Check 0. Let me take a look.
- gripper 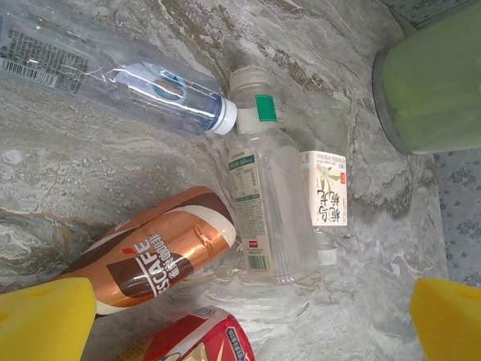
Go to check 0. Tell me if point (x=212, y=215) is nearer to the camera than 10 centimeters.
No.

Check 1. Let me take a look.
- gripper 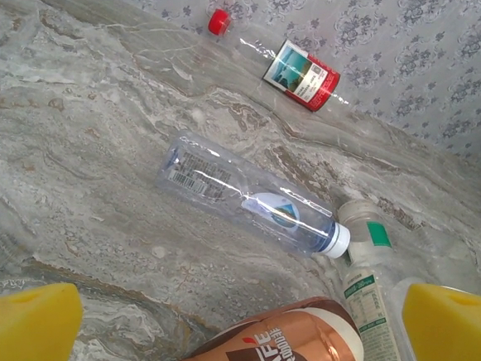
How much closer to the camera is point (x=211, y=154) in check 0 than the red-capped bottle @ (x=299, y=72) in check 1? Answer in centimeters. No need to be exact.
12 centimeters.

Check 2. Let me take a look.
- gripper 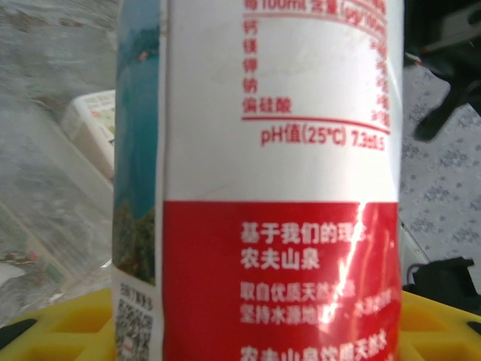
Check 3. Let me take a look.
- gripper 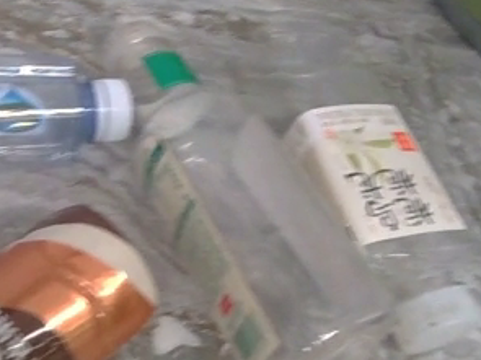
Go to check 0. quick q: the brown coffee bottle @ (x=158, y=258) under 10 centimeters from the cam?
No.

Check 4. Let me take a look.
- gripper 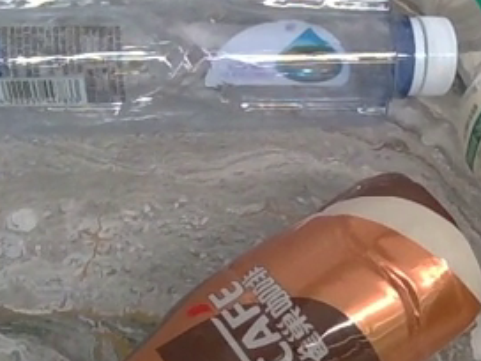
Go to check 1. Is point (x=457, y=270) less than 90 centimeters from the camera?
Yes.

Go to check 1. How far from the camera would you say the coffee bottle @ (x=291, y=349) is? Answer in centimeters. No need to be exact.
20 centimeters.

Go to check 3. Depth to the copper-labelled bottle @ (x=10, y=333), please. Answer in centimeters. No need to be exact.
21 centimeters.

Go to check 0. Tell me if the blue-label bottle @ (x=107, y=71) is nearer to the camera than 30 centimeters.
Yes.

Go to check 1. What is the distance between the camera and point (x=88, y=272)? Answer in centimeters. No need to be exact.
23 centimeters.

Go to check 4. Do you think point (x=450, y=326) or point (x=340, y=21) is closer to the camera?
Point (x=450, y=326).

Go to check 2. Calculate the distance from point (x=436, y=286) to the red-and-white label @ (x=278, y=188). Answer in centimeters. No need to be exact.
43 centimeters.

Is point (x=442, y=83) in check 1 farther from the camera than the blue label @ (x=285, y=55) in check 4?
Yes.

